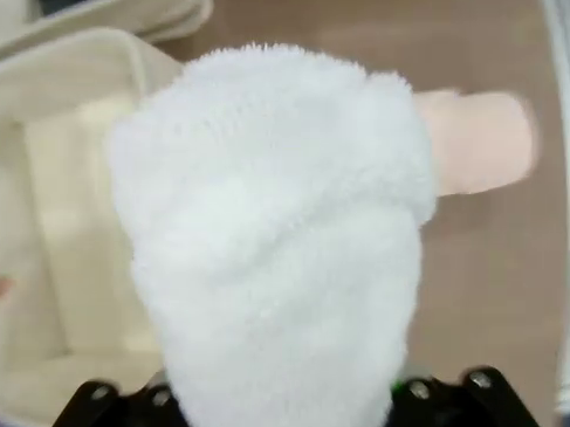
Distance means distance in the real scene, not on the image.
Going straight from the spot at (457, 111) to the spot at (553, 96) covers 137 millimetres.
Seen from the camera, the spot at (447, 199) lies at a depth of 352 millimetres.
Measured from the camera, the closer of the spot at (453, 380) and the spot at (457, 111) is the spot at (457, 111).
